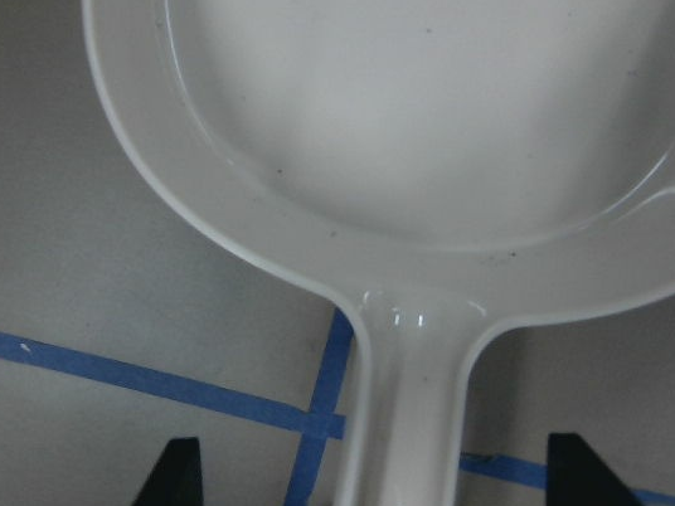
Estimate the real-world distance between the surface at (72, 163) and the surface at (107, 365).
77 mm.
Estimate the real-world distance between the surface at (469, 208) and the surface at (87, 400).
161 mm.
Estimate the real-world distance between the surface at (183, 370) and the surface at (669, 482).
192 mm.
